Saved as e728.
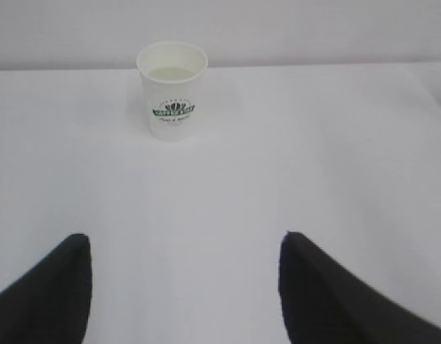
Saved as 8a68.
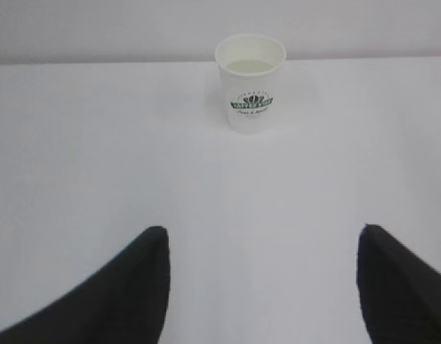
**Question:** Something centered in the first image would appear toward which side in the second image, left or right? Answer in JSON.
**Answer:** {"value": "right"}

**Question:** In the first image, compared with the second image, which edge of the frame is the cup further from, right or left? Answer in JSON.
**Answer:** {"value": "right"}

